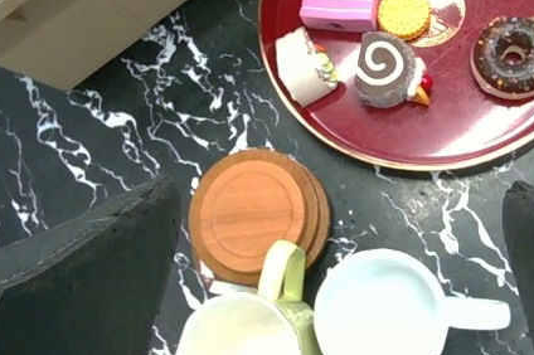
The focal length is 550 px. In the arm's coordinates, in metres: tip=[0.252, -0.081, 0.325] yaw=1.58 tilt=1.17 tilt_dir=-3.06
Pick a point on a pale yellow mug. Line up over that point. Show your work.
Pale yellow mug: at (248, 351)
Where the gripper would land: (405, 250)
Error right in the image ≈ -0.095 m
Error up in the image ≈ -0.067 m
Image right, in the arm's axes = (cos(yaw), sin(yaw)) = (cos(1.58), sin(1.58)) = (-0.009, 1.000)
Image up, in the arm's axes = (-sin(yaw), cos(yaw)) = (-1.000, -0.009)
Move = error right * image right + error up * image up = -0.095 * (-0.009, 1.000) + (-0.067) * (-1.000, -0.009) = (0.068, -0.094) m
Goal = tip + move = (0.252, -0.081) + (0.068, -0.094) = (0.320, -0.175) m
Length of the move = sqrt(0.068^2 + (-0.094)^2) = 0.116 m
Lined up before the move (within 0.02 m)? 0.116 >= 0.02, so no
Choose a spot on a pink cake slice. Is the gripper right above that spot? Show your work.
Pink cake slice: at (340, 5)
Where the gripper would land: (405, 250)
Error right in the image ≈ -0.048 m
Error up in the image ≈ 0.208 m
Image right, in the arm's axes = (cos(yaw), sin(yaw)) = (cos(1.58), sin(1.58)) = (-0.009, 1.000)
Image up, in the arm's axes = (-sin(yaw), cos(yaw)) = (-1.000, -0.009)
Move = error right * image right + error up * image up = -0.048 * (-0.009, 1.000) + 0.208 * (-1.000, -0.009) = (-0.208, -0.050) m
Goal = tip + move = (0.252, -0.081) + (-0.208, -0.050) = (0.044, -0.131) m
Length of the move = sqrt((-0.208)^2 + (-0.050)^2) = 0.214 m
Lined up (within 0.02 m)? 0.214 >= 0.02, so no
